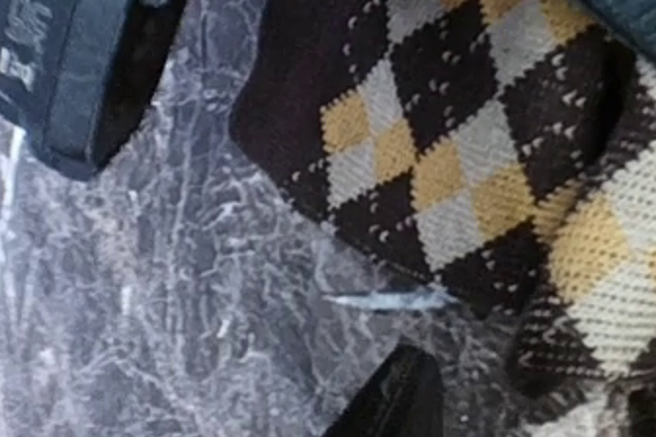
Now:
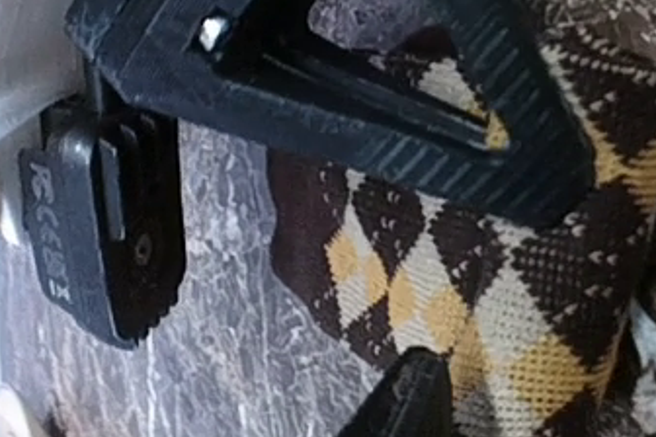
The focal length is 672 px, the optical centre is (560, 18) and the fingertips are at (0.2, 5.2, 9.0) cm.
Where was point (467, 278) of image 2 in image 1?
[539, 156]
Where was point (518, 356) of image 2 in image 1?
out of view
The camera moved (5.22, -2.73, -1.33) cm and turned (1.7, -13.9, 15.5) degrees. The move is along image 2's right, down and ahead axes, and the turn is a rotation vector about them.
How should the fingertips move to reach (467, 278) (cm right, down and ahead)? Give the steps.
Same point in image 1: (539, 156)
Lens distortion: significant, but it mostly cancels in the depth
With the camera's turn undone = (539, 156) rotated by (-1.7, 13.9, -15.5) degrees = (745, 159)
Disparity in x = 745 - 467 = 278 px
Pixels from centre = 745 - 560 = 185 px
Depth = (focal length * move right - pixels from centre * move ahead) / disparity = (672 * 5.22 - 185 * (-1.33)) / 278 = (3507.84 - (-246.05)) / 278 = 3753.89 / 278 = 13.5 cm
Right of the camera: about -2.0 cm
Down from the camera: about 5.5 cm
From the fingertips = (right, down, depth) - fingertips = (-2.0, 5.5, 13.5) - (0.2, 5.2, 9.0) = (-2.2, 0.3, 4.5) cm
Between the fingers? no
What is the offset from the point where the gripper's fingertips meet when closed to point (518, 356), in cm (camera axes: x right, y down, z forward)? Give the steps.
Same point in image 1: out of view, so can't triangulate
Estimated depth: about 10.5 cm
Right of the camera: about -0.7 cm
Down from the camera: about 5.8 cm
From the fingertips = (right, down, depth) - fingertips = (-0.7, 5.8, 10.5) - (0.2, 5.2, 9.0) = (-0.9, 0.6, 1.5) cm
Between the fingers? maybe
